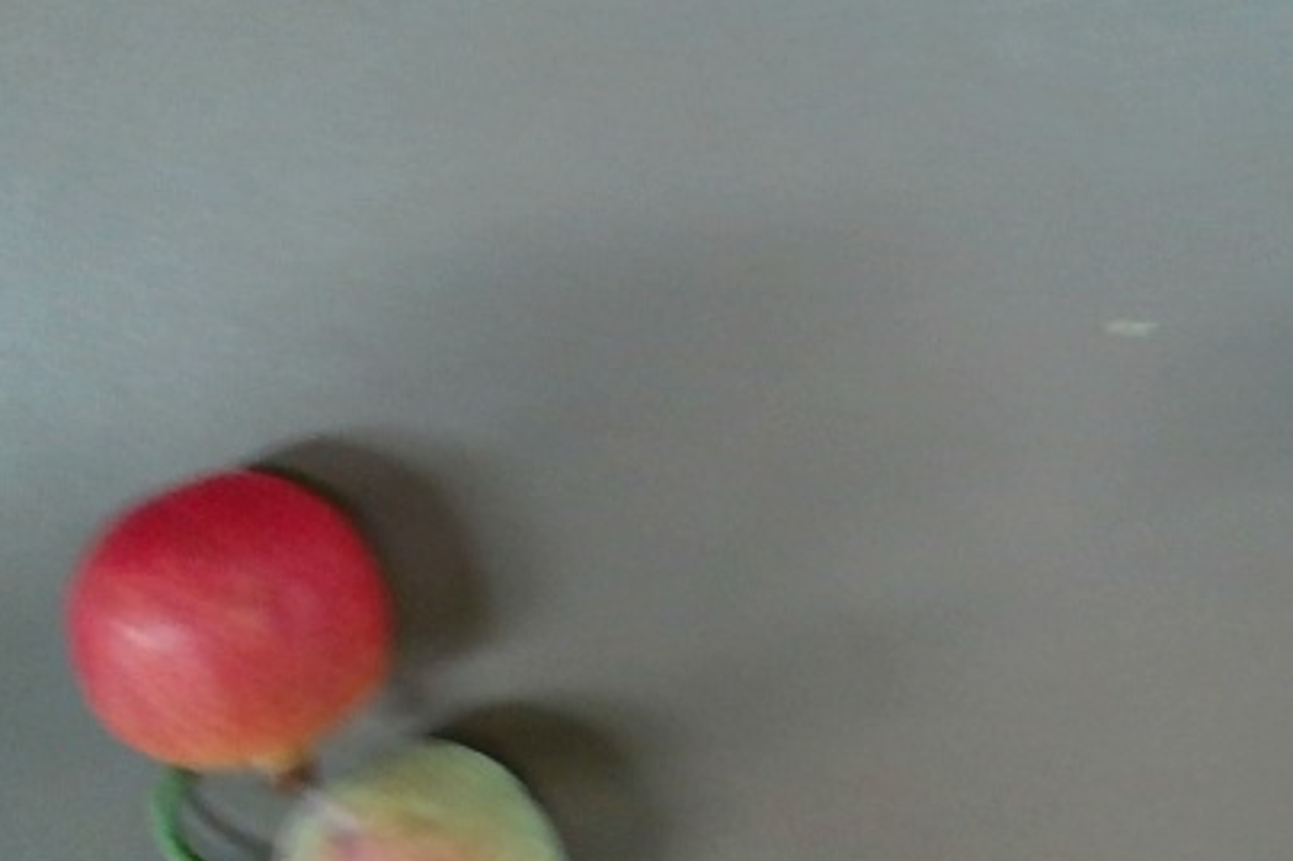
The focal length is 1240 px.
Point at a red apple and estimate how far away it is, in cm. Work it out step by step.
Pixel: (225, 612)
Opposite edges: (118, 736), (335, 510)
Size in pixels = √((335 − 118)² + (736 − 510)²) = 313 px
Actual size ≈ 7.8 cm
Distance = focal length × actual size ÷ size in pixels = 1240 × 7.8 ÷ 313 = 30.9 cm
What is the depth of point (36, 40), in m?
0.307
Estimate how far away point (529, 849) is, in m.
0.357
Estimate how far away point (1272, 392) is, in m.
0.322
